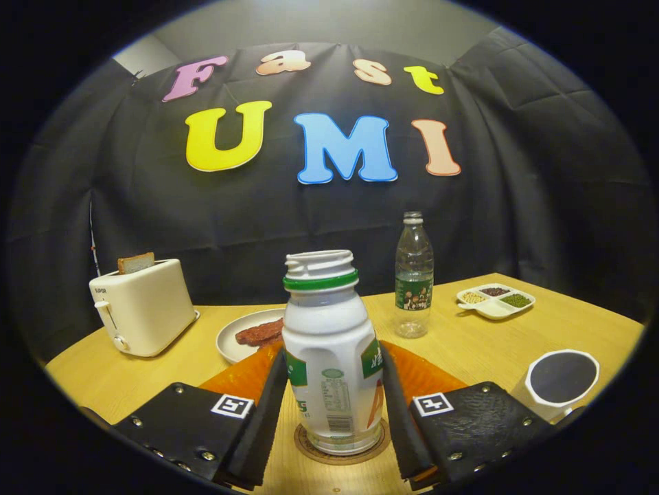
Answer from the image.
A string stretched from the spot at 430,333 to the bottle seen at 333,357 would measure 314 millimeters.
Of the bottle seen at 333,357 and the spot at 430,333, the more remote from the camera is the spot at 430,333.
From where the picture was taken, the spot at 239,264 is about 647 millimeters away.
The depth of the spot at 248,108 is 622 millimeters.
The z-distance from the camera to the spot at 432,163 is 720 millimeters.
